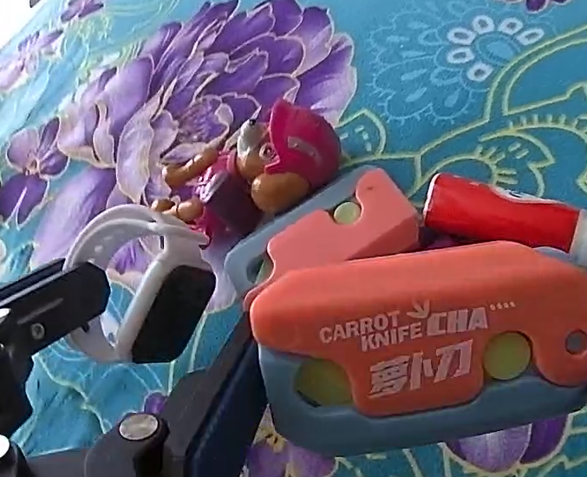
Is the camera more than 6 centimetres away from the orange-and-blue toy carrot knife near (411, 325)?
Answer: Yes
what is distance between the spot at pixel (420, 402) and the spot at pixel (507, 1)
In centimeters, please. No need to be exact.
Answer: About 22 centimetres
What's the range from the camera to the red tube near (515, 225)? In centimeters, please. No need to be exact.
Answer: About 16 centimetres
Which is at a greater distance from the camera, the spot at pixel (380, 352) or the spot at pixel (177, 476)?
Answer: The spot at pixel (380, 352)
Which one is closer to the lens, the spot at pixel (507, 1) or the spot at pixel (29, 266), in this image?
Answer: The spot at pixel (507, 1)
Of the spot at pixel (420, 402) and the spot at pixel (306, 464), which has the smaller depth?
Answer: The spot at pixel (420, 402)
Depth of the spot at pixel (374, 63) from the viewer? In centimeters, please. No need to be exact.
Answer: About 24 centimetres
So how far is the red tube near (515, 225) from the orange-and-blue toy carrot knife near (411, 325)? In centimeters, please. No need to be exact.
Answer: About 9 centimetres
